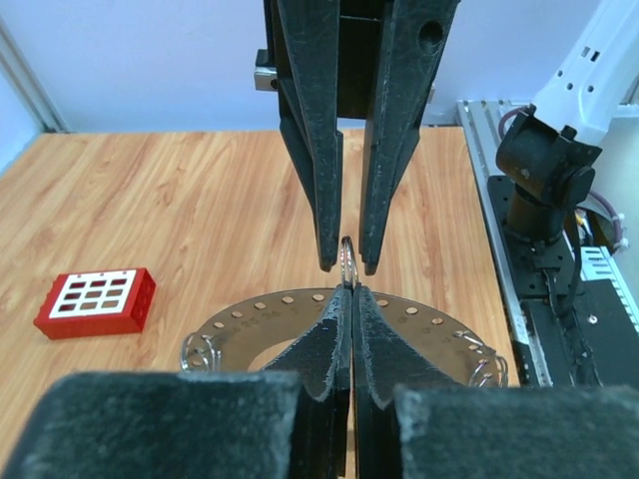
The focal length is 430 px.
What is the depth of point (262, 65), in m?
0.18
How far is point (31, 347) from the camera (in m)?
0.44
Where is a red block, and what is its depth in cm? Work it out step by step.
Pixel: (98, 301)
Edge pixels: (92, 271), (96, 334)
Size in the image = √((96 − 92)² + (334 − 271)²) = 63 px
Real size ≈ 6.9 cm
Depth = focal length × real size / size in the image = 430 × 6.9 / 63 = 47.1 cm
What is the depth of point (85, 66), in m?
0.71
